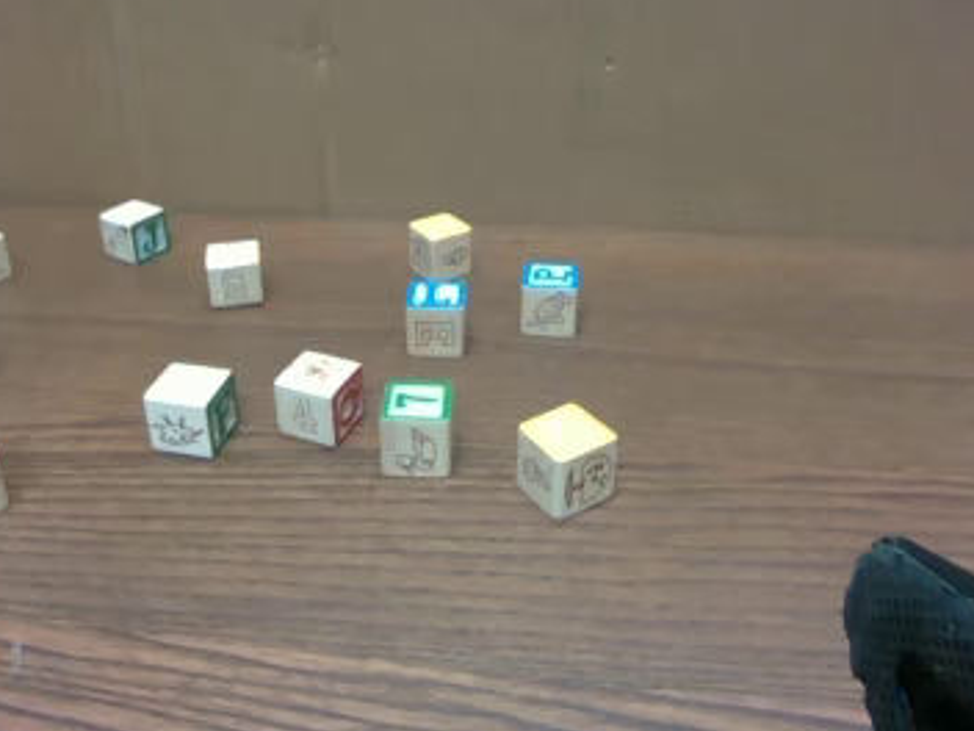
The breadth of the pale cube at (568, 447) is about 3.9 cm.
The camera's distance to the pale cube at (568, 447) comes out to 35.8 cm.
